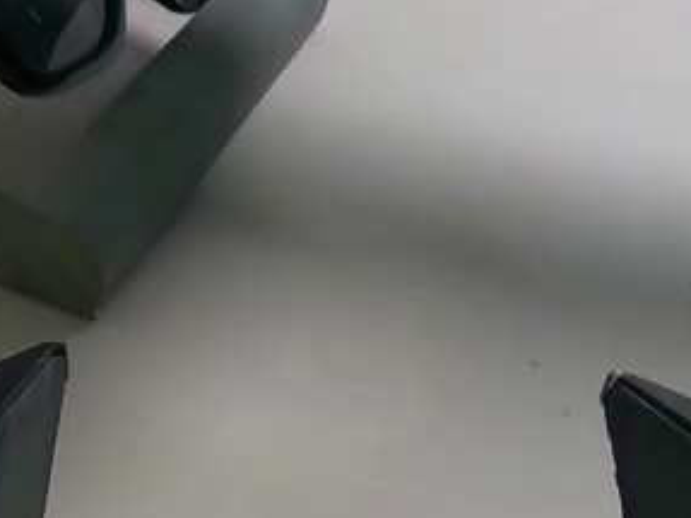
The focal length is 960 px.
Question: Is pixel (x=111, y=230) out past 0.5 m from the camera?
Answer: No

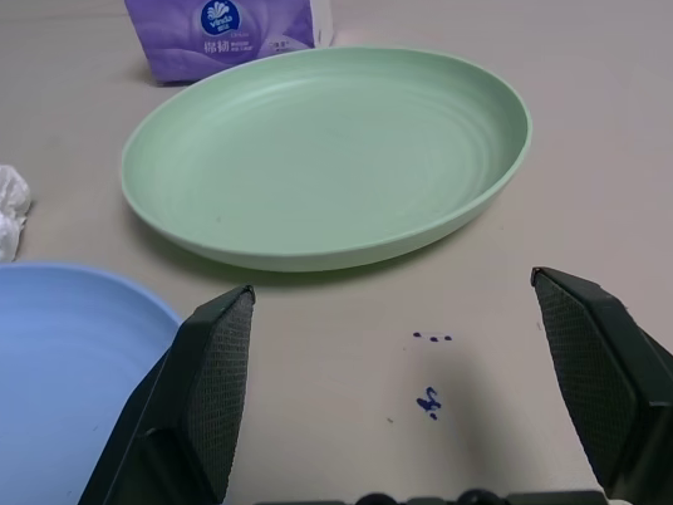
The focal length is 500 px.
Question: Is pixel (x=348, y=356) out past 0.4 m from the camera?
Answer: No

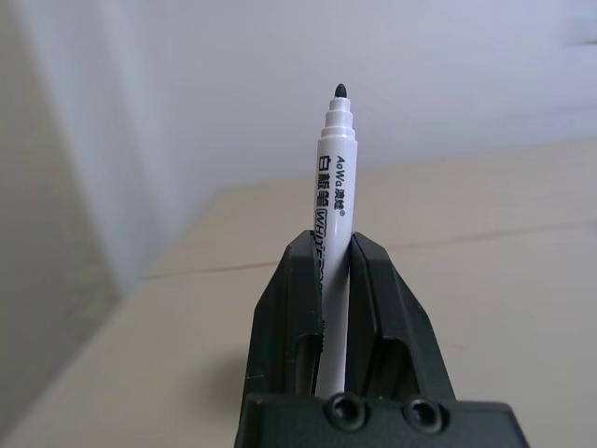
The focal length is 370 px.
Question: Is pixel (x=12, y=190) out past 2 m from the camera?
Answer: No

